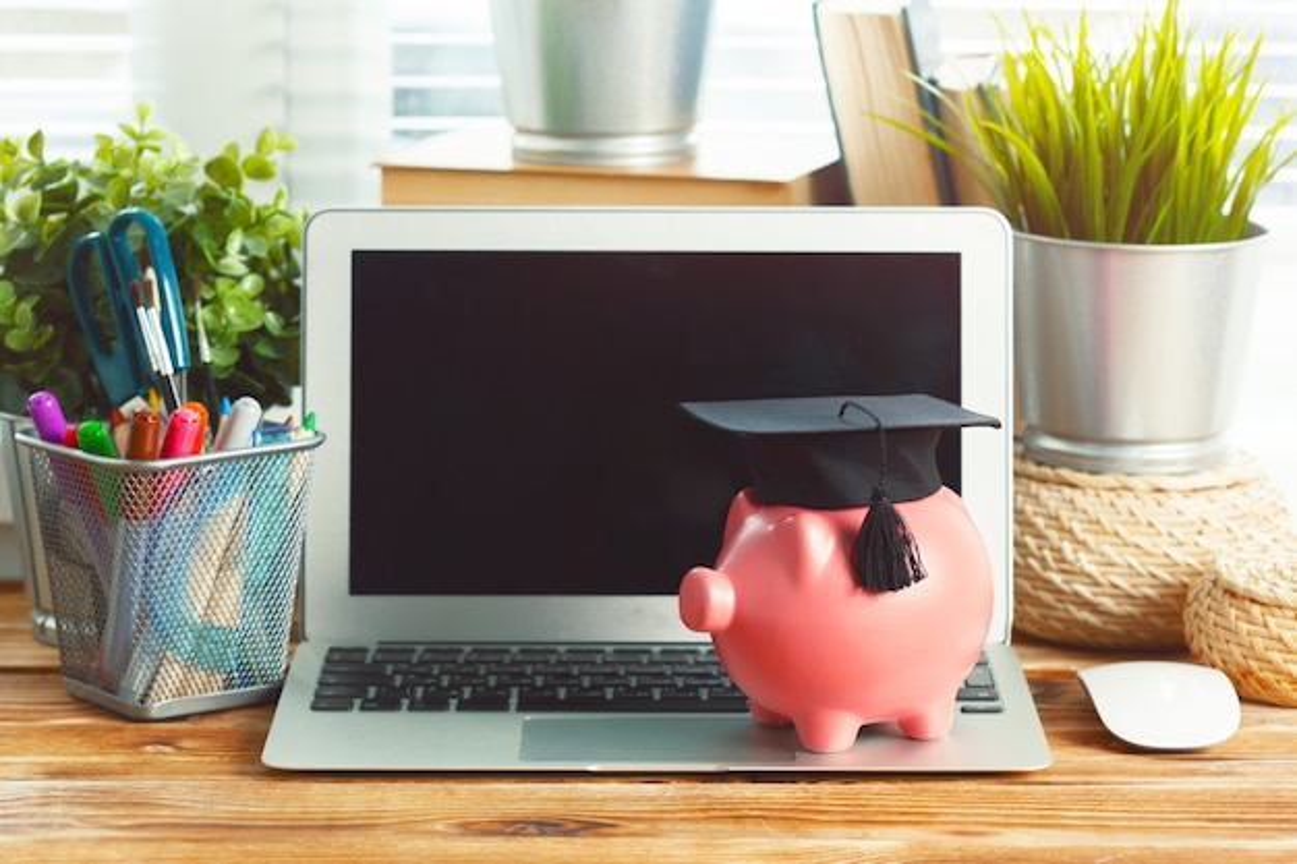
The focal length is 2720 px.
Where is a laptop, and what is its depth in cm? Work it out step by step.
Pixel: (606, 475)
Edge pixels: (301, 593), (1010, 313)
Apparent size = √((1010 - 301)² + (593 - 313)²) = 762 px
True size ≈ 32.5 cm
Distance = focal length × true size / apparent size = 2720 × 32.5 / 762 = 116.0 cm
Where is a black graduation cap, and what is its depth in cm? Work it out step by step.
Pixel: (848, 465)
Edge pixels: (686, 402), (931, 494)
Apparent size = √((931 - 686)² + (494 - 402)²) = 262 px
True size ≈ 9.9 cm
Distance = focal length × true size / apparent size = 2720 × 9.9 / 262 = 102.8 cm
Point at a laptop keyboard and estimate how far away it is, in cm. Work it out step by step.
Pixel: (548, 682)
Edge pixels: (318, 682), (995, 688)
Apparent size = √((995 - 318)² + (688 - 682)²) = 677 px
True size ≈ 27.9 cm
Distance = focal length × true size / apparent size = 2720 × 27.9 / 677 = 112.1 cm
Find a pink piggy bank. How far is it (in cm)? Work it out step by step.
Pixel: (842, 620)
Edge pixels: (680, 603), (983, 632)
Apparent size = √((983 - 680)² + (632 - 603)²) = 304 px
True size ≈ 11.5 cm
Distance = focal length × true size / apparent size = 2720 × 11.5 / 304 = 102.9 cm
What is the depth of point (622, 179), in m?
1.22
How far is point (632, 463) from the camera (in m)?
1.16
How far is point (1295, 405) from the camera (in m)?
1.43
